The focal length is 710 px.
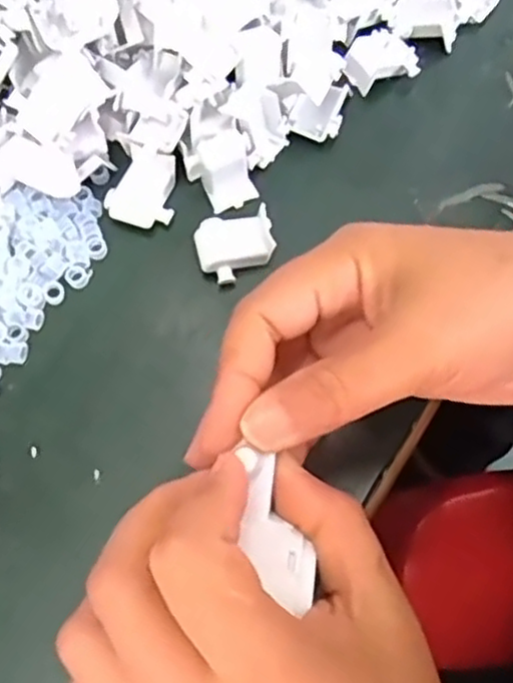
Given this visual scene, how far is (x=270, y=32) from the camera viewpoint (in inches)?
12.53

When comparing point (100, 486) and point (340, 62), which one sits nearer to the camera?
point (100, 486)

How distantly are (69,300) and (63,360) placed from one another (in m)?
0.026

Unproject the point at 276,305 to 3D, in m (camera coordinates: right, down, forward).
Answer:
(0.007, -0.012, 0.231)

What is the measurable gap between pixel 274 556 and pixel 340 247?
0.099 meters

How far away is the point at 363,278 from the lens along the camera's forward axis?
23.1cm

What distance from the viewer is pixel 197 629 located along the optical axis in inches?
7.16

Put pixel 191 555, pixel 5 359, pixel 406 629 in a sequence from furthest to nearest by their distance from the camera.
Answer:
1. pixel 5 359
2. pixel 406 629
3. pixel 191 555

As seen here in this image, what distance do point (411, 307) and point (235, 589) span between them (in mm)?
98

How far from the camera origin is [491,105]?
339 mm

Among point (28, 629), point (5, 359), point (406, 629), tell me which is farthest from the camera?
point (5, 359)

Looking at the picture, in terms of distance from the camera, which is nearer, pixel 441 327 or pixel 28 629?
pixel 441 327

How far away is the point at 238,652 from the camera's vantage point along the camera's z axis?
0.588ft

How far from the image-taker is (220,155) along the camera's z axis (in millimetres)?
301

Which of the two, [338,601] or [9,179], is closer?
[338,601]

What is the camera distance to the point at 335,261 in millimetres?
231

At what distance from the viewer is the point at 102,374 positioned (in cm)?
29.7

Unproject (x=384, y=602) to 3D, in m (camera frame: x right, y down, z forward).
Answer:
(0.037, 0.076, 0.209)

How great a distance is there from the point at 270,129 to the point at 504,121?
0.114 meters

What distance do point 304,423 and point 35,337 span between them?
13.3cm

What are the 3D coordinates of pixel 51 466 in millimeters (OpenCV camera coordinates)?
(-80, 48, 283)

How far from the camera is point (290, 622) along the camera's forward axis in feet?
0.617

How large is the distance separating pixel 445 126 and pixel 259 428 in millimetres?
189
